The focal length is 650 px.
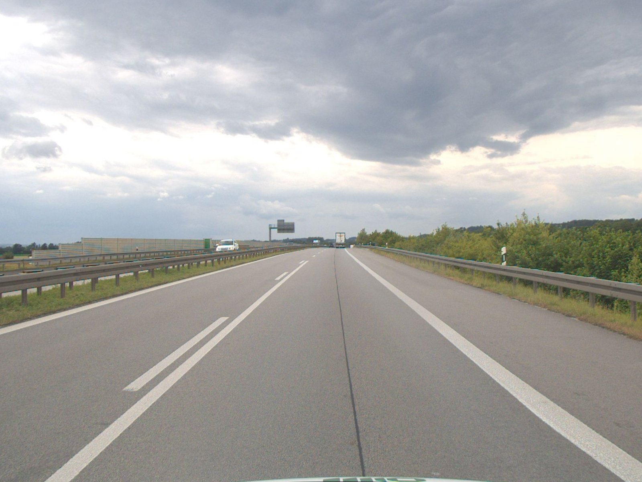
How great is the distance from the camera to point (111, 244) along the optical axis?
69.1m

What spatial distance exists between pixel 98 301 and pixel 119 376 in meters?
9.05

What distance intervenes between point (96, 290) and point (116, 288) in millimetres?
1199

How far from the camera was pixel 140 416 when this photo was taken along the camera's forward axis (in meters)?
5.65

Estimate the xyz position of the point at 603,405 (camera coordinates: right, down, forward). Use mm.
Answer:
(2696, 1490, 6111)

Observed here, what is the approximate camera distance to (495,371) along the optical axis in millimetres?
7665

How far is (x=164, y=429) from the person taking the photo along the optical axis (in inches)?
209

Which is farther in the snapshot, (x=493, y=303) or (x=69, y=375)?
(x=493, y=303)

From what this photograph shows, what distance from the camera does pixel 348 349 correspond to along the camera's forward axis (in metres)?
9.12

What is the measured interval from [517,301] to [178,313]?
8.56 meters

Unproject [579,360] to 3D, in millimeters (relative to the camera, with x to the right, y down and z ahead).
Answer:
(3378, 1489, 8373)

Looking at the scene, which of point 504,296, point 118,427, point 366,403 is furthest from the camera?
point 504,296

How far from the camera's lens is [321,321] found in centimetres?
1244

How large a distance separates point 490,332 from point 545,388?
4163 millimetres

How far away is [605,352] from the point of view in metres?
9.00

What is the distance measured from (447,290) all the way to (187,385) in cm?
1439

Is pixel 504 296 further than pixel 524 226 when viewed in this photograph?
No

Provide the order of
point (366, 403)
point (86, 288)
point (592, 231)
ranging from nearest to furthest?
point (366, 403), point (86, 288), point (592, 231)

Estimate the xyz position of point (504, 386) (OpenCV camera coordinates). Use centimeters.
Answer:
(198, 150, 696)

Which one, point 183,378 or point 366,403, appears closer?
point 366,403

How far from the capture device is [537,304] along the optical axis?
604 inches

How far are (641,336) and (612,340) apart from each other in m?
0.65

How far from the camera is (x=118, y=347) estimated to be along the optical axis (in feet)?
30.0
